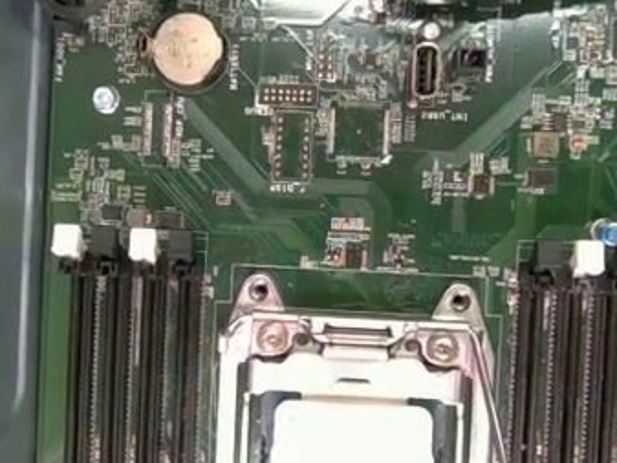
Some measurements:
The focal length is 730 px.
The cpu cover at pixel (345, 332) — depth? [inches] Roughly 7.8in.
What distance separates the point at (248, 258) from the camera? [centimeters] Roughly 20.5cm.
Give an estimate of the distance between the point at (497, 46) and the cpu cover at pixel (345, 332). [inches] Roughly 3.5in.
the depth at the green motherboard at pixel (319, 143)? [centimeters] Roughly 20.4cm.
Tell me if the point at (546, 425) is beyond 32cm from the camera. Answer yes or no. No.
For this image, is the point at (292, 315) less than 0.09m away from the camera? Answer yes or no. No.
